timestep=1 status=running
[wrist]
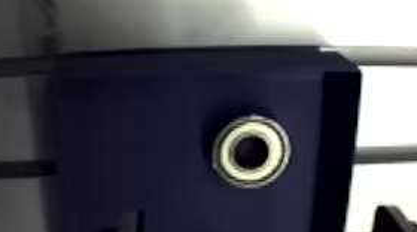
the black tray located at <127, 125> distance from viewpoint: 0.250 metres
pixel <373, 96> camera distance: 0.264 metres
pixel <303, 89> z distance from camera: 0.253 metres
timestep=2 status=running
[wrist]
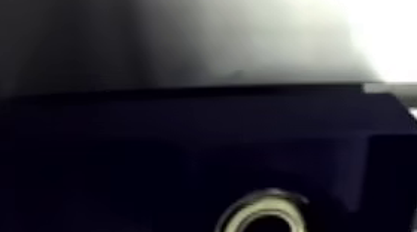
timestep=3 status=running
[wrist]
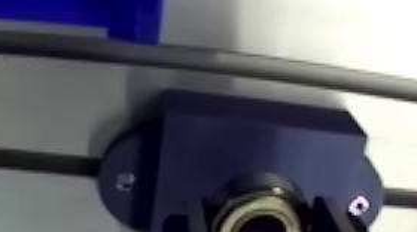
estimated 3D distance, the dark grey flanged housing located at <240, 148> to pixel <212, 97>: 0.025 metres
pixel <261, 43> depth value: 0.214 metres
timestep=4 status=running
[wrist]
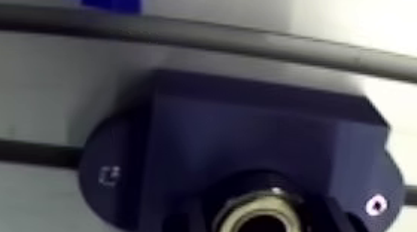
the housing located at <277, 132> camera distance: 0.174 metres
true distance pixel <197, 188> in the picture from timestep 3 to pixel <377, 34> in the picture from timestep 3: 0.092 metres
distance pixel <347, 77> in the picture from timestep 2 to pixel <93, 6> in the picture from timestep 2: 0.079 metres
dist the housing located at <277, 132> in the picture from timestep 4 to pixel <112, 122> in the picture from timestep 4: 0.055 metres
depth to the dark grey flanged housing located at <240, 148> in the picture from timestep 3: 0.201 metres
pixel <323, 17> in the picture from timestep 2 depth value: 0.165 metres
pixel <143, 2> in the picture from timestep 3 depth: 0.138 metres
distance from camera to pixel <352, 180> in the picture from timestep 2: 0.181 metres
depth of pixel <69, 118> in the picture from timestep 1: 0.246 metres
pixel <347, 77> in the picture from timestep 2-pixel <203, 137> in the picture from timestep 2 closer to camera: pixel <203, 137> in the picture from timestep 2
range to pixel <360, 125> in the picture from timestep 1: 0.268 metres
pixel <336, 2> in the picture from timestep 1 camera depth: 0.246 metres
